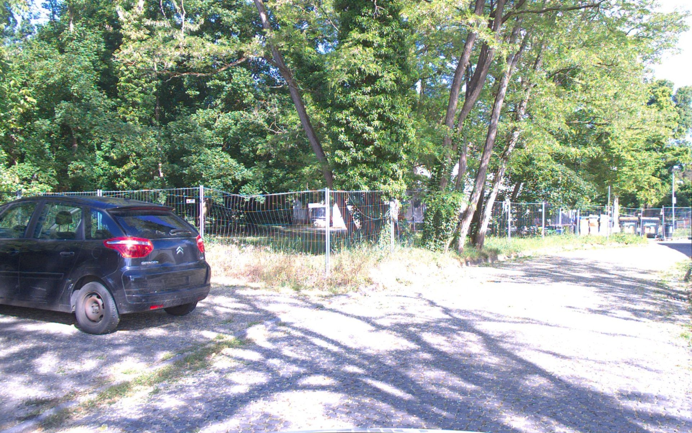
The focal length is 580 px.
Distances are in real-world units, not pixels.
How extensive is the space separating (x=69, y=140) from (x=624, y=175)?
39590mm

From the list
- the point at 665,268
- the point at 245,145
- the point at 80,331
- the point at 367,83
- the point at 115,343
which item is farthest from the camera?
the point at 245,145

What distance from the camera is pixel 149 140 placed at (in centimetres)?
3159

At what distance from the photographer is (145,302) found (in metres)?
7.12

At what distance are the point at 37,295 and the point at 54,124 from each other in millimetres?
23402

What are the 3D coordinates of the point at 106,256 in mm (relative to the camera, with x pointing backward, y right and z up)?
(-7188, -3034, -514)

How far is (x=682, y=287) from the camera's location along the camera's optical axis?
45.2 feet

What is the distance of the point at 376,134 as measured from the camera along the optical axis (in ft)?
48.5

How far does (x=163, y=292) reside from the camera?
745 centimetres

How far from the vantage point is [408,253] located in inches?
620

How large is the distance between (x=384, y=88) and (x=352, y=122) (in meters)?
1.16

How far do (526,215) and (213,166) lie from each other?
1649 centimetres

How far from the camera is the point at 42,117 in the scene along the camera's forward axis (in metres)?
29.8

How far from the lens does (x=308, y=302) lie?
1039cm

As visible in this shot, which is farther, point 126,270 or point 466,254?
point 466,254

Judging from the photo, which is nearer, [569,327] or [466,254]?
[569,327]

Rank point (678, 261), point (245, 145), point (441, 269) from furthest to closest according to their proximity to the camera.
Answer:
point (245, 145) → point (678, 261) → point (441, 269)

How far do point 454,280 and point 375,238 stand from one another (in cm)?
356

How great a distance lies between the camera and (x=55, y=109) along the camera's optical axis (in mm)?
28416

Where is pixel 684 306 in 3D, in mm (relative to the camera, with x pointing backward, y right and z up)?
(-10987, 6289, -1683)

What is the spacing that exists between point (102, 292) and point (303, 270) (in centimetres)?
598

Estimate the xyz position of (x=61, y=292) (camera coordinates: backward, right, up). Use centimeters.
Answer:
(-742, -370, -96)

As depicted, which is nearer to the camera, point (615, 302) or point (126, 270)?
point (126, 270)
